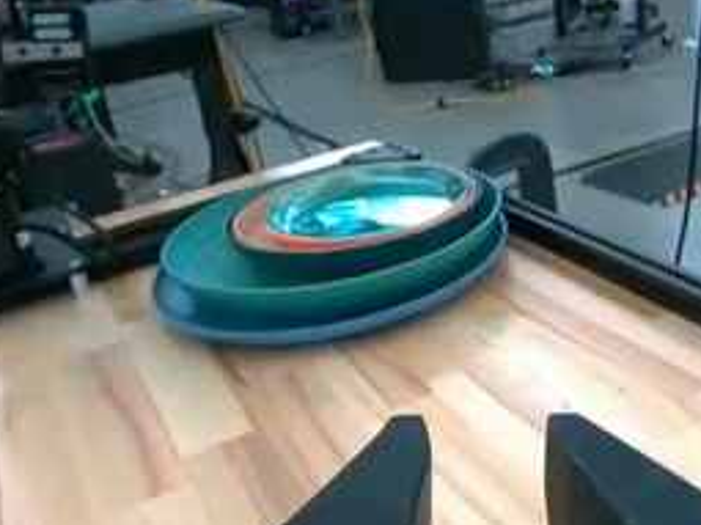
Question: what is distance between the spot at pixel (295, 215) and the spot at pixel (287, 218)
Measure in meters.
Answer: ~0.008 m

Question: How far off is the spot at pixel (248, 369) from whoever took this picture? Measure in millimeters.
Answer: ~558 mm

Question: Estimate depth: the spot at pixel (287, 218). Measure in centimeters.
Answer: ~68.2 cm

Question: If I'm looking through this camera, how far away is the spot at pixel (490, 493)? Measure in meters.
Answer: ~0.403 m

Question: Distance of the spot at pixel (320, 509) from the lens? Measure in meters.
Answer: ~0.075 m

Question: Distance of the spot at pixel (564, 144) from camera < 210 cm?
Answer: No

